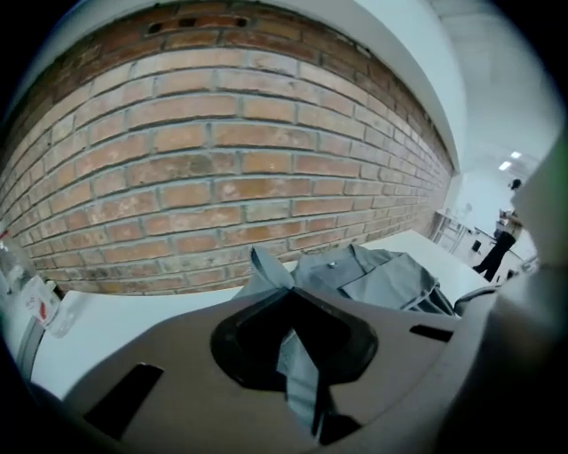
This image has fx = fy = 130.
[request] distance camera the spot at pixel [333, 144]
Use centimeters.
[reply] Maybe 31.6 cm.
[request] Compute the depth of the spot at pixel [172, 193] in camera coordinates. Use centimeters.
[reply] Looks like 22.4 cm.
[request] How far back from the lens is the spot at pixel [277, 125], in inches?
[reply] About 9.8 in from the camera.
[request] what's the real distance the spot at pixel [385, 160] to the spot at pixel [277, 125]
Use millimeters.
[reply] Looks like 440 mm.
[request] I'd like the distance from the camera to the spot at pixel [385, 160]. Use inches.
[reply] 16.4 in from the camera.
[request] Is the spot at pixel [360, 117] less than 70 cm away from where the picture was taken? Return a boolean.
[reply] true
